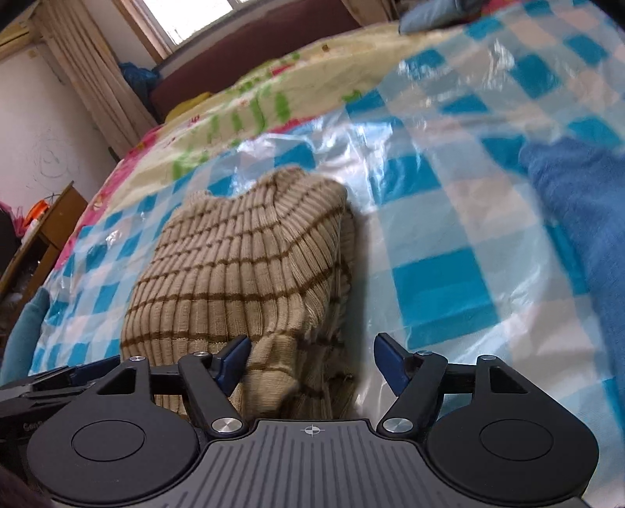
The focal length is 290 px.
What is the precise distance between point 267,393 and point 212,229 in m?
0.130

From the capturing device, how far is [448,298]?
6.20 inches

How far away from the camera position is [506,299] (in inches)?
5.49

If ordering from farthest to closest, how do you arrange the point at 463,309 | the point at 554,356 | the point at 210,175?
1. the point at 210,175
2. the point at 463,309
3. the point at 554,356

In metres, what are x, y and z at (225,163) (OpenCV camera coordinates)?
(-0.133, -0.158, 0.405)

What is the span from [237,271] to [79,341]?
359 mm

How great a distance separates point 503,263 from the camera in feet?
0.496

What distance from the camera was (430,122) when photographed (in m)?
0.265

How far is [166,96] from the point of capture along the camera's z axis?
5.710 ft

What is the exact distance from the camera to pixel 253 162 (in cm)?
37.3

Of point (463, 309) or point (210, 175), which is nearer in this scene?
point (463, 309)

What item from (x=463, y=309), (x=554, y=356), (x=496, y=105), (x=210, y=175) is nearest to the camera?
(x=554, y=356)

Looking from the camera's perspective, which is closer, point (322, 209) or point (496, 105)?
point (322, 209)

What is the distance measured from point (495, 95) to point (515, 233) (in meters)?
0.214

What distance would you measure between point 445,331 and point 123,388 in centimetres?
15.3

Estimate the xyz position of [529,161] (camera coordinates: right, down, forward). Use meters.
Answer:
(0.169, -0.084, 0.171)

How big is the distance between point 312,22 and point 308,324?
6.550 feet

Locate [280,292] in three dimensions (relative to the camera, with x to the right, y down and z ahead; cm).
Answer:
(-1.7, 1.2, 14.6)

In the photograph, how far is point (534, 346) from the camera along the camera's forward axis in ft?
0.383

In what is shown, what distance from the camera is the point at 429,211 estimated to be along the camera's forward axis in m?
0.193

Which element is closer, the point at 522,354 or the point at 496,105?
the point at 522,354

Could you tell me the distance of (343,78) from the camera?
38.5 cm

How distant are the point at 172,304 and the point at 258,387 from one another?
0.247 feet
